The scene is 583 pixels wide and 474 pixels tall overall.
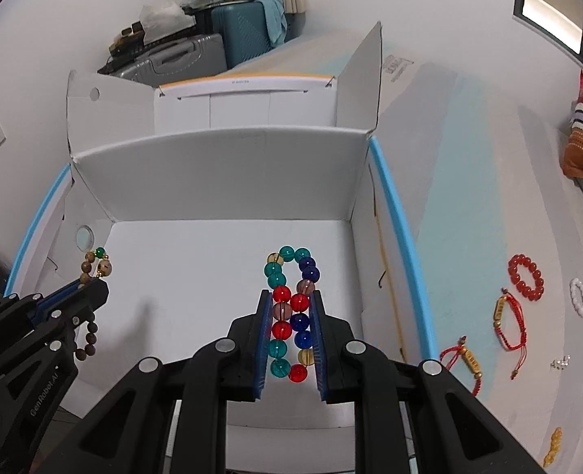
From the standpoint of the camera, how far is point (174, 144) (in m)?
0.206

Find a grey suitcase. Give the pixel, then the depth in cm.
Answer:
(173, 58), 59.1 cm

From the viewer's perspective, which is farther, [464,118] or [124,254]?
[464,118]

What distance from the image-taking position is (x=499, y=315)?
201 millimetres

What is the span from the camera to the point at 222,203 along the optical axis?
27.0 cm

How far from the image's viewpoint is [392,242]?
0.498 ft

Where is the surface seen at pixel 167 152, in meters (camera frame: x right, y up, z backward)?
(-0.120, 0.082, -0.212)

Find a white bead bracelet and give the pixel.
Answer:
(579, 298)

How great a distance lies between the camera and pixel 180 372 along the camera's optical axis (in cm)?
7.0

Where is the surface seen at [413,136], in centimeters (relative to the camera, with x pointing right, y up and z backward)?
(24.3, 20.0, -42.9)

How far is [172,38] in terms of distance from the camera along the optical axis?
23.56 inches

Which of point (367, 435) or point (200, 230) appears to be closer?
point (367, 435)

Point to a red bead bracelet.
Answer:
(526,277)

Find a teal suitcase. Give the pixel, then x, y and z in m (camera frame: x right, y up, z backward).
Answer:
(246, 33), at (-0.180, 0.801, -0.738)

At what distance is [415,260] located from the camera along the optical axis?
128 millimetres

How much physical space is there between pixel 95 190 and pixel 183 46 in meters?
0.687

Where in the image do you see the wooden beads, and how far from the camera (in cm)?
[101, 269], 13.4 cm

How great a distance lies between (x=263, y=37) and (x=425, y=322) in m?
1.154

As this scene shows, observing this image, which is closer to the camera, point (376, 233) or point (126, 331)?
point (376, 233)

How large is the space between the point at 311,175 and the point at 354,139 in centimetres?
5.5

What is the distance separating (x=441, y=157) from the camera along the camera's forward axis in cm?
39.0

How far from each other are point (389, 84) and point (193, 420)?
32.61 inches
